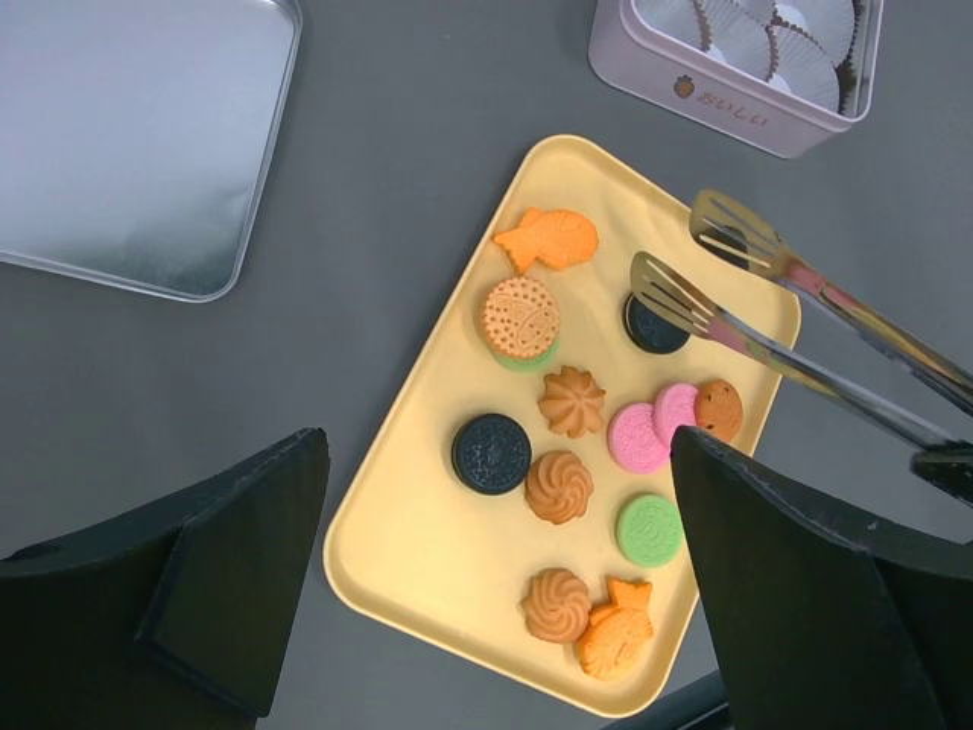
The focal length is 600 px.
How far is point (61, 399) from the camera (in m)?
0.285
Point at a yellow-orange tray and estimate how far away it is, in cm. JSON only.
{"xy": [399, 525], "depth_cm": 32.4}
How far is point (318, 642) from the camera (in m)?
0.308
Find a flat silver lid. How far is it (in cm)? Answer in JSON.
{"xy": [139, 137], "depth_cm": 30.4}
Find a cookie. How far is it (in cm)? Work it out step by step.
Position in the image: (576, 402)
Edge pixels: (566, 435), (581, 370)
Span in the image = √((581 − 566)² + (435 − 370)²) = 67 px
Actual span ≈ 4.0 cm
Distance from the camera = focal length × actual span ÷ span in the image = 600 × 4.0 ÷ 67 = 35.8 cm
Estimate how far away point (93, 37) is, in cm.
30.3
